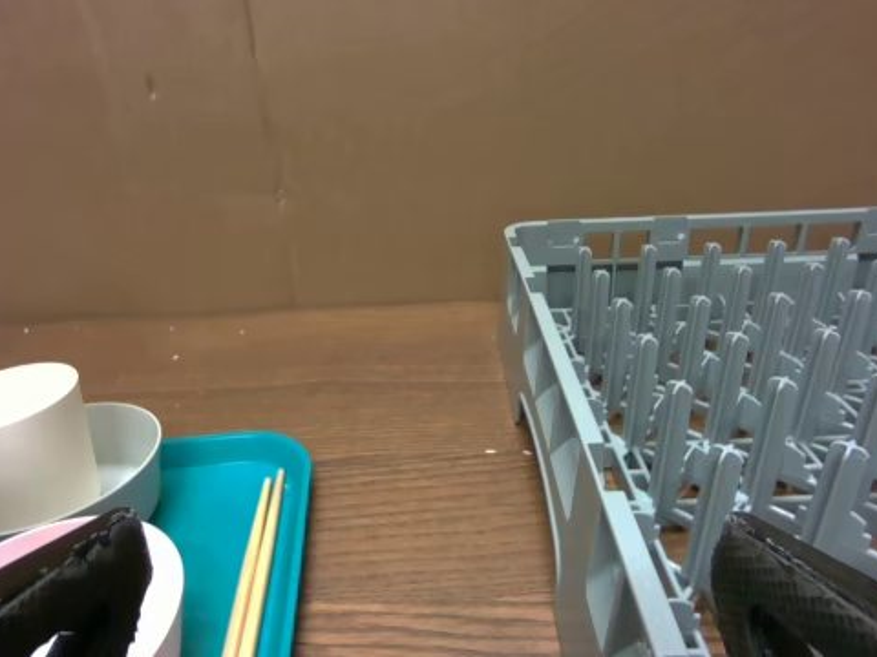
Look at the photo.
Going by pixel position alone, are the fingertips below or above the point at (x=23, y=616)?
In the picture, the fingertips are above the point at (x=23, y=616).
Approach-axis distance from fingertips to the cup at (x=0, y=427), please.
Estimated 17.2 cm.
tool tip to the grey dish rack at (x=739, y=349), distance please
approx 30.7 cm
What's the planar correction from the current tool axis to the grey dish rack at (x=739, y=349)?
The gripper should go 17.9 cm right and 8.3 cm down.
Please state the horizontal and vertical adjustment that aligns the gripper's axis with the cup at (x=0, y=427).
The sideways and vertical offset from the gripper's axis to the cup at (x=0, y=427) is 21.4 cm left and 9.7 cm down.
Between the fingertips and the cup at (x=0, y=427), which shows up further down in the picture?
In the picture, the fingertips appear further down.
